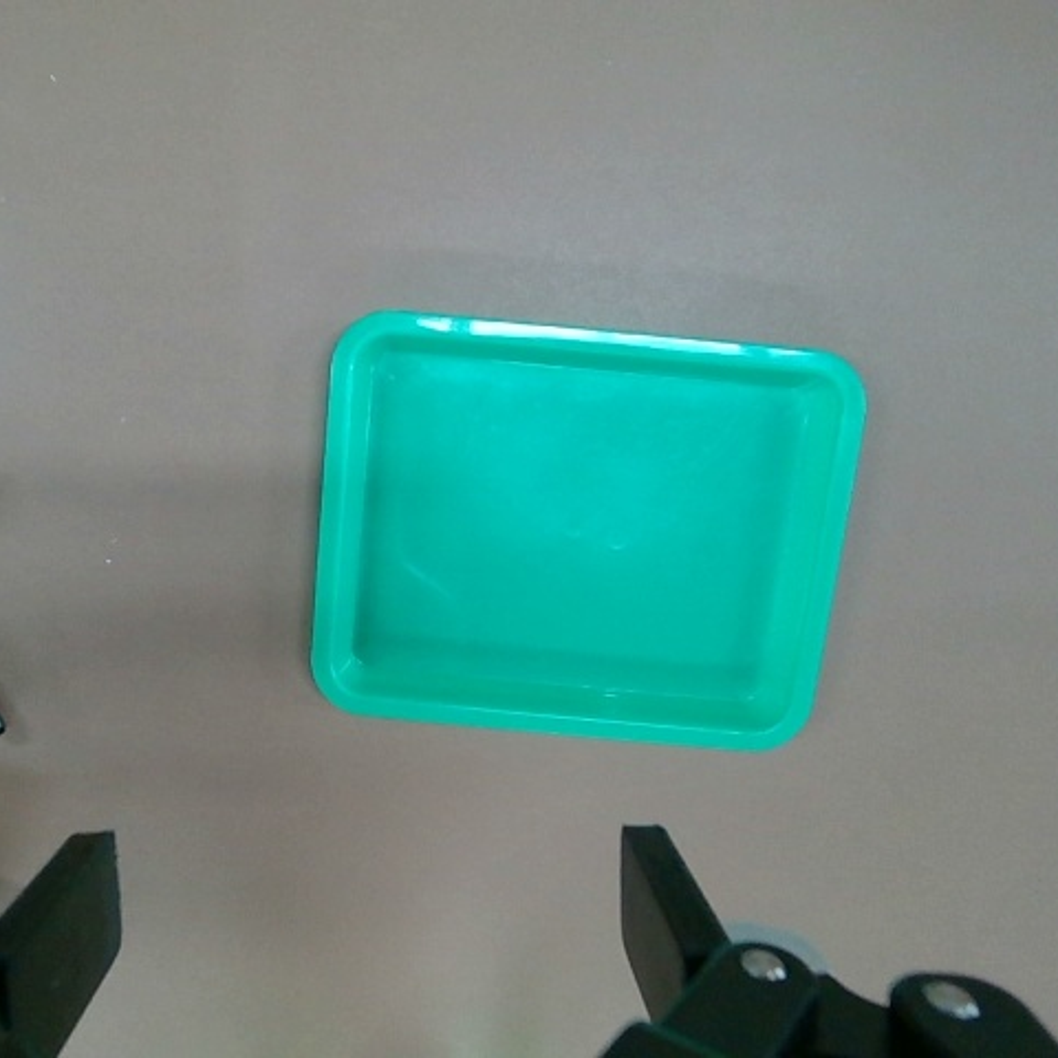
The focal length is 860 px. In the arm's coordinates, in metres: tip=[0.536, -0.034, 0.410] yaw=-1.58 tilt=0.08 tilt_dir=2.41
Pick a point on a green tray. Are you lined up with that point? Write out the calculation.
Green tray: at (580, 534)
Where the gripper would land: (434, 515)
Gap right in the image ≈ 0.097 m
Gap up in the image ≈ -0.014 m
Image right, in the arm's axes = (cos(yaw), sin(yaw)) = (cos(-1.58), sin(-1.58)) = (-0.009, -1.000)
Image up, in the arm's axes = (-sin(yaw), cos(yaw)) = (1.000, -0.009)
Move = gap right · image right + gap up · image up = 0.097 · (-0.009, -1.000) + (-0.014) · (1.000, -0.009) = (-0.015, -0.097) m
New position = tip + move = (0.536, -0.034) + (-0.015, -0.097) = (0.521, -0.131) m
Distance to move = √((-0.015)² + (-0.097)²) = 0.098 m
Lined up (within 0.02 m)? 0.098 ≥ 0.02, so no
